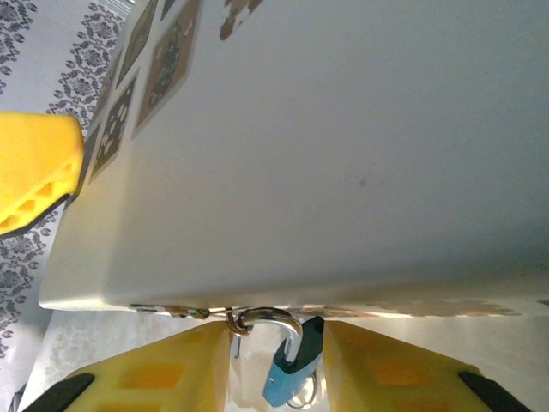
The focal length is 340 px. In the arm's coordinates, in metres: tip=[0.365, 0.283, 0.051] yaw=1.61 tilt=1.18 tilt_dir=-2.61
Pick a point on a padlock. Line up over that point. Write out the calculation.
Padlock: pixel (292, 370)
Where the gripper would land: (276, 337)
Gap right in the picture: about -0.006 m (measured parallel to the ground, though from here the point appears right of the landing spot)
Gap up in the picture: about -0.008 m
Picture right, in the arm's axes = (cos(yaw), sin(yaw)) = (cos(1.61), sin(1.61)) = (-0.039, 0.999)
Picture up, in the arm's axes = (-sin(yaw), cos(yaw)) = (-0.999, -0.039)
Move = gap right * picture right + gap up * picture up = -0.006 * (-0.039, 0.999) + (-0.008) * (-0.999, -0.039) = (0.008, -0.006) m
Goal = tip + move = (0.365, 0.283) + (0.008, -0.006) = (0.373, 0.277) m
Length of the move = sqrt(0.008^2 + (-0.006)^2) = 0.010 m
Lined up before the move (within 0.02 m)? 0.010 < 0.02, so yes
